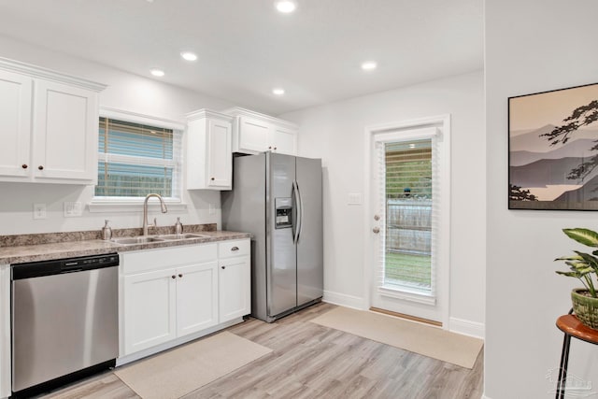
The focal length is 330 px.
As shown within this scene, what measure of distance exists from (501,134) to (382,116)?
78.2 inches

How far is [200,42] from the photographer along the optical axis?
264 cm

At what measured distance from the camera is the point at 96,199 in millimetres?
3041

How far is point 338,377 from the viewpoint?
2.45 meters

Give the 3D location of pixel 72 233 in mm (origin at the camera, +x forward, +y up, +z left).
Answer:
(2854, -295, 1988)

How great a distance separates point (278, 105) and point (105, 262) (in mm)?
2869

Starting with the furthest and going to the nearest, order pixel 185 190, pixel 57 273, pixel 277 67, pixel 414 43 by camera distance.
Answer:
1. pixel 185 190
2. pixel 277 67
3. pixel 414 43
4. pixel 57 273

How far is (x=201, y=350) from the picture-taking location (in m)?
2.85

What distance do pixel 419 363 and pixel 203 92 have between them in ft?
11.7

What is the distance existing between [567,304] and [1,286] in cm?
331

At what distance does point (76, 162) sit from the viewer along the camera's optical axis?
2.61 metres

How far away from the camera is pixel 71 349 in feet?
7.52

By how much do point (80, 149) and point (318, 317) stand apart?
2.85 meters

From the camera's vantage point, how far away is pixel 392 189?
3.83 meters

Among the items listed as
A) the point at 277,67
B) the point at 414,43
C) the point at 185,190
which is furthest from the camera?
the point at 185,190

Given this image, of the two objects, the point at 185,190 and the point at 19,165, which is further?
the point at 185,190

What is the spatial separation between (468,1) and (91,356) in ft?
11.7

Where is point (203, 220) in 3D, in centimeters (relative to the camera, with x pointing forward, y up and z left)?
(388, -26, 114)

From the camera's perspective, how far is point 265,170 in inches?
139

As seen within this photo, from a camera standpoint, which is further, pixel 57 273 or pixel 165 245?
pixel 165 245

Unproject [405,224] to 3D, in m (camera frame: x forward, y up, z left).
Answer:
(3.74, -0.29, -1.22)

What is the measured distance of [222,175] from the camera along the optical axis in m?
3.71

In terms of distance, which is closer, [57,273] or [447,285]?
[57,273]
